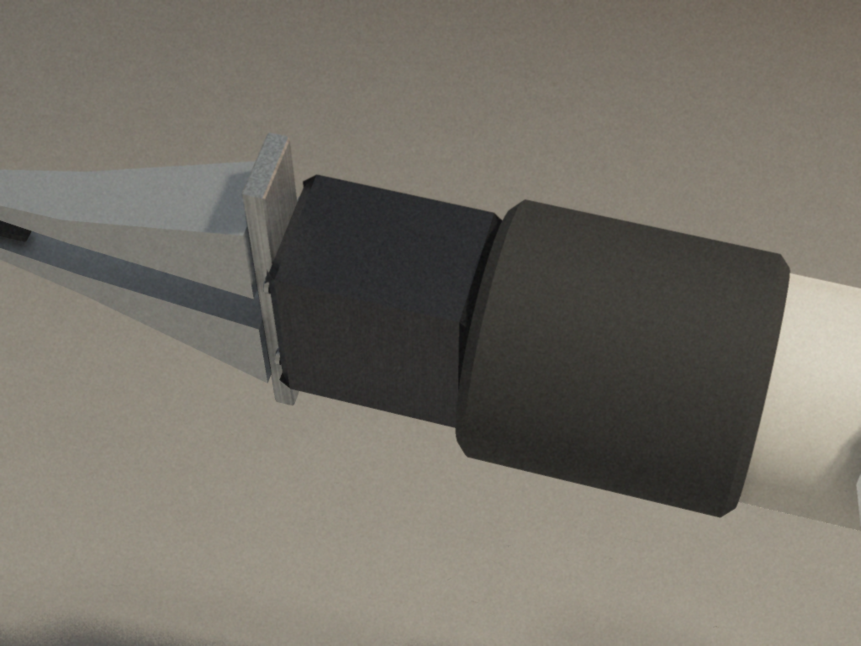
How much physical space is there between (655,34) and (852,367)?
193.1cm

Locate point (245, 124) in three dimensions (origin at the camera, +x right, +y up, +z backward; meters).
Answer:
(-0.183, 0.196, -1.636)

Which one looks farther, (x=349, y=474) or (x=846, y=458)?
(x=349, y=474)

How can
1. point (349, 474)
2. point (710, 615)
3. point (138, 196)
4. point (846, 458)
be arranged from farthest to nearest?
point (349, 474), point (710, 615), point (138, 196), point (846, 458)

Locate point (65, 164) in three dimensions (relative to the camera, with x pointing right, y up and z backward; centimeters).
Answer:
(-32.0, 13.9, -145.3)

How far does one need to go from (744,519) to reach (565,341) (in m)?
0.447

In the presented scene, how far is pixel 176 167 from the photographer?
0.432 m

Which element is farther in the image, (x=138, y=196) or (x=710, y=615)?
(x=710, y=615)

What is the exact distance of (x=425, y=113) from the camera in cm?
171.7

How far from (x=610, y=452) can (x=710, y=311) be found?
0.042 m

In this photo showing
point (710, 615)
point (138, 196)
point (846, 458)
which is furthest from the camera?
point (710, 615)

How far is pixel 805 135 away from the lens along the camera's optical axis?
1.683m

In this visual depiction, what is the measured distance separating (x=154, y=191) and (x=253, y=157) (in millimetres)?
1083

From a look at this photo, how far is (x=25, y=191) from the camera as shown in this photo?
442 millimetres

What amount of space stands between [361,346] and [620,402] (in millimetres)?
71

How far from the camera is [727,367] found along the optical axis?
39.2cm

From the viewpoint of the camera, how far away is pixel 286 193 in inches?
16.40

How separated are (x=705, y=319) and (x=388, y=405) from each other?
0.096 m

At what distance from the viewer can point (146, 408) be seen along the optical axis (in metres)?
0.926

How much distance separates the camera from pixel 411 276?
16.25 inches

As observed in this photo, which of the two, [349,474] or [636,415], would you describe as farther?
[349,474]

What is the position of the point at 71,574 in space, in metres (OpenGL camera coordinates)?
(-0.160, -0.112, -0.738)

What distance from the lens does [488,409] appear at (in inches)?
15.99
